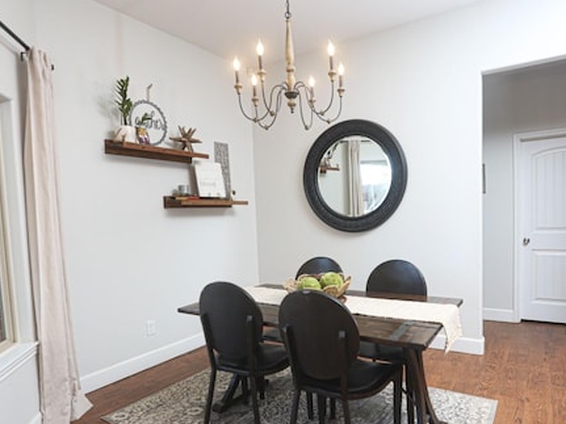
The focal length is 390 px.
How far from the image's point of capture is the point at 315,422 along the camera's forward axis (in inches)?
90.2

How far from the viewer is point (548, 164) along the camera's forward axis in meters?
4.06

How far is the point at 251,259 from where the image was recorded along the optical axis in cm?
444

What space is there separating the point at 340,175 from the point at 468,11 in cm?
171

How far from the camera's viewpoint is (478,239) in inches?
127

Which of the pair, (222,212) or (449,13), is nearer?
(449,13)

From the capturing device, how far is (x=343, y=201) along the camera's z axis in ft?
12.8

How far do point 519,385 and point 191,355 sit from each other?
2.71m

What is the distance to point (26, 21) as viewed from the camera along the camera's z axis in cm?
262

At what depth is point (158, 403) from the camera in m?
2.62

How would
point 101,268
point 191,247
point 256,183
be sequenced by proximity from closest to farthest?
point 101,268 < point 191,247 < point 256,183

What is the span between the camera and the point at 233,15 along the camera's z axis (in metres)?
3.38

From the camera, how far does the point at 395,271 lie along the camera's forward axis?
102 inches

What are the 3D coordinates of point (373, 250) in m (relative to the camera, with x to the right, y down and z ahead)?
(0.89, 0.38, 3.74)

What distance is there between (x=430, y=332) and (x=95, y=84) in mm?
2906

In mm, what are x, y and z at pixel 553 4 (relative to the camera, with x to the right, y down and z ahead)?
(2008, -1527, 2931)

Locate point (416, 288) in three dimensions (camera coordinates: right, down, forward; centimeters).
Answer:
(87, 50, 247)

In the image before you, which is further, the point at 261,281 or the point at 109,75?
the point at 261,281

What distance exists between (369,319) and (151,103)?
259 cm

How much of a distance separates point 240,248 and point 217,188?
787 millimetres

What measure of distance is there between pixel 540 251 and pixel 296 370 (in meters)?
3.57

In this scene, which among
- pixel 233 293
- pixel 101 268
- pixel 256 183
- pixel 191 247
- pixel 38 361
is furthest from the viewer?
pixel 256 183

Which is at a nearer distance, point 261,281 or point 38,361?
point 38,361
